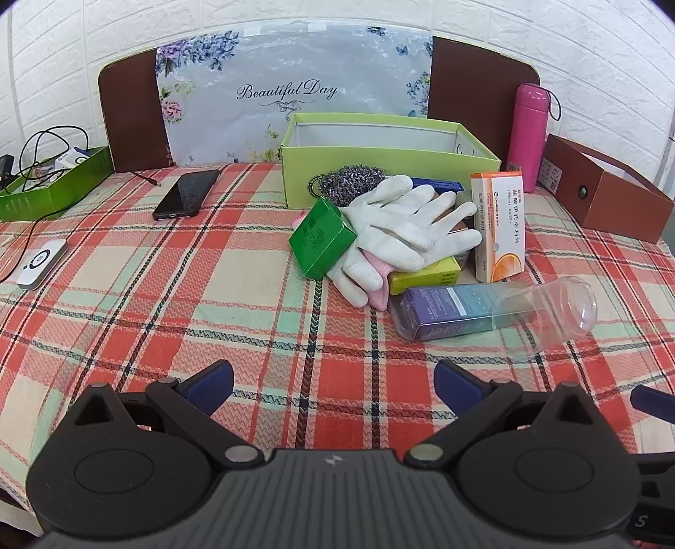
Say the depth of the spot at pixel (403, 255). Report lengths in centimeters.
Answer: about 25.0 centimeters
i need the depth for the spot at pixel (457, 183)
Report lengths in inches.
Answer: about 14.1 inches
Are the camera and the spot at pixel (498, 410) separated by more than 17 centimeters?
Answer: no
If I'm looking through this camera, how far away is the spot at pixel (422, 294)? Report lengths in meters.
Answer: about 0.250 meters
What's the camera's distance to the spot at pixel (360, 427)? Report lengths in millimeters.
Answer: about 199 millimeters
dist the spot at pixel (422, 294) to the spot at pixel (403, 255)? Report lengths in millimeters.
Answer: about 35 millimeters
